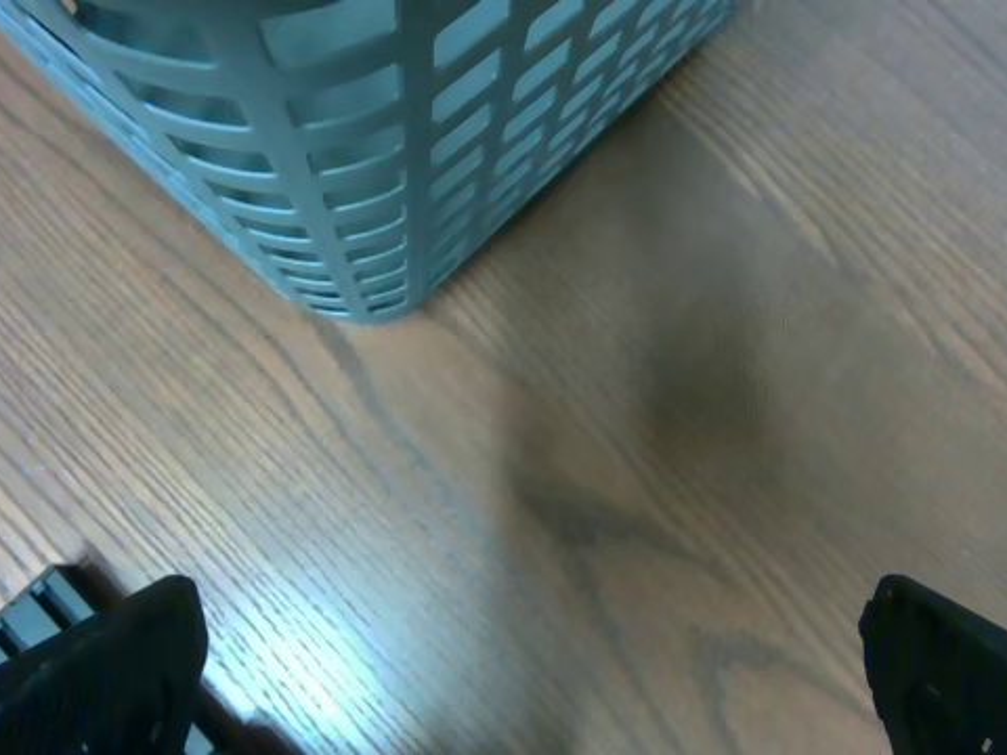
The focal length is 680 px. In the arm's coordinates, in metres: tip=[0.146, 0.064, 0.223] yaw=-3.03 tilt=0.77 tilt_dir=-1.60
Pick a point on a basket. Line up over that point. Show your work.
Basket: pixel (349, 126)
Going straight down, the gripper lands at: (459, 600)
Offset right in the image ≈ -0.037 m
Offset up in the image ≈ 0.107 m
Image right, in the arm's axes = (cos(yaw), sin(yaw)) = (cos(-3.03), sin(-3.03)) = (-0.994, -0.111)
Image up, in the arm's axes = (-sin(yaw), cos(yaw)) = (0.111, -0.994)
Move = offset right · image right + offset up · image up = -0.037 · (-0.994, -0.111) + 0.107 · (0.111, -0.994) = (0.049, -0.102) m
Goal = tip + move = (0.146, 0.064) + (0.049, -0.102) = (0.195, -0.038) m
Distance to move = √(0.049² + (-0.102)²) = 0.113 m
Already lined up (within 0.02 m)? 0.113 ≥ 0.02, so no
